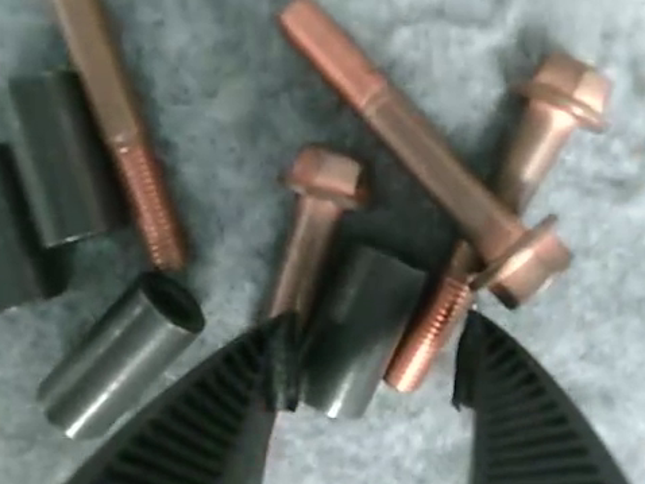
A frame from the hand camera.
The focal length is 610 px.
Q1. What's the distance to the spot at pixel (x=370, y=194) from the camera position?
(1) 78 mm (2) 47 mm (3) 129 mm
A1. (3)

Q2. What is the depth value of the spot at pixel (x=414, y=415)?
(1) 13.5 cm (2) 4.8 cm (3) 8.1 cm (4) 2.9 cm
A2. (1)

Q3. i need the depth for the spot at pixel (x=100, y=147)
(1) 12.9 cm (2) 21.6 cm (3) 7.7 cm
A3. (1)

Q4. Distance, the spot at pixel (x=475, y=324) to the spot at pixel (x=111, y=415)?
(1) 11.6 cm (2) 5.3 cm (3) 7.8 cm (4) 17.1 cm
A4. (3)

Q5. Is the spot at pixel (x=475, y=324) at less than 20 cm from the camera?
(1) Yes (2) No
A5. (1)

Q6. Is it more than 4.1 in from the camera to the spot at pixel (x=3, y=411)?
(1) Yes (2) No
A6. (1)

